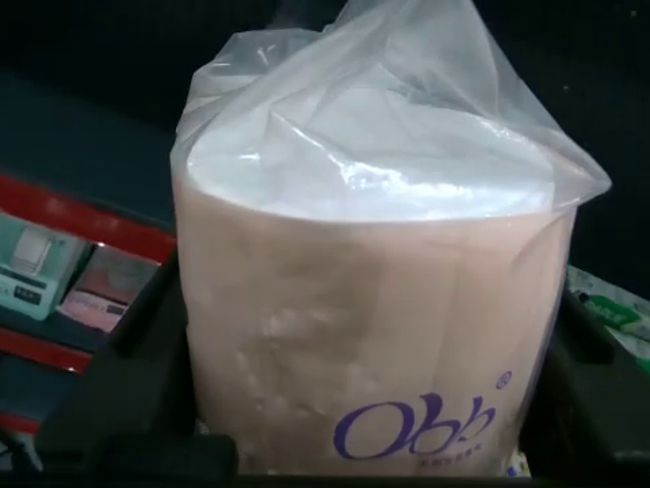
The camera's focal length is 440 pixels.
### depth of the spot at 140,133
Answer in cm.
51.9

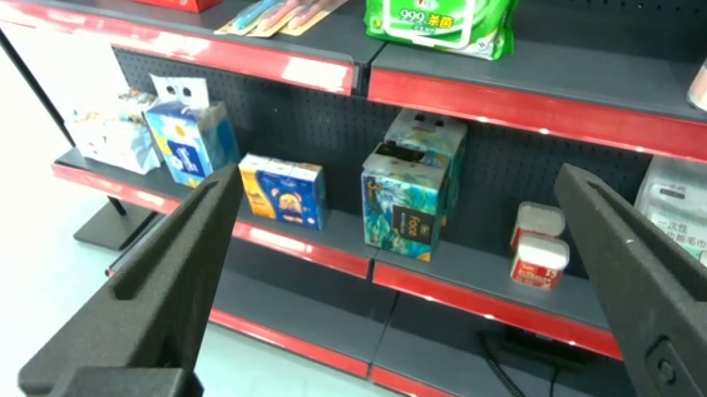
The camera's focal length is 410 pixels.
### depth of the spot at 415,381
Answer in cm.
96.2

